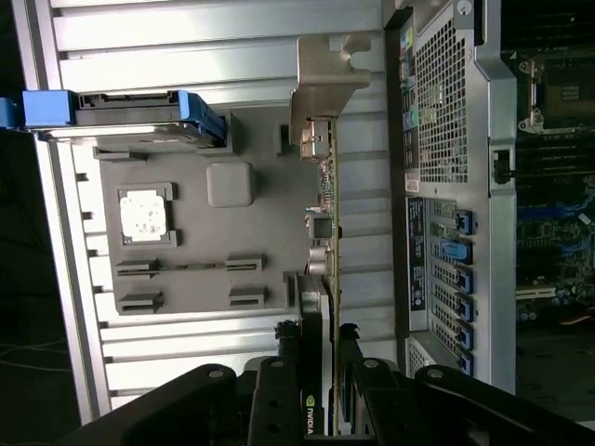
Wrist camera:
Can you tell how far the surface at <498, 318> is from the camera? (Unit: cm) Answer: 22.5 cm
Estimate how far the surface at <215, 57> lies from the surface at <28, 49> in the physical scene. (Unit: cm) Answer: 18.5 cm
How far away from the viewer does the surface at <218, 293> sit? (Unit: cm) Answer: 38.6 cm
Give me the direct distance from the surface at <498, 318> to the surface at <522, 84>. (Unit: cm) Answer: 25.0 cm
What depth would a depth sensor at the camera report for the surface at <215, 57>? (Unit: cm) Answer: 36.2 cm
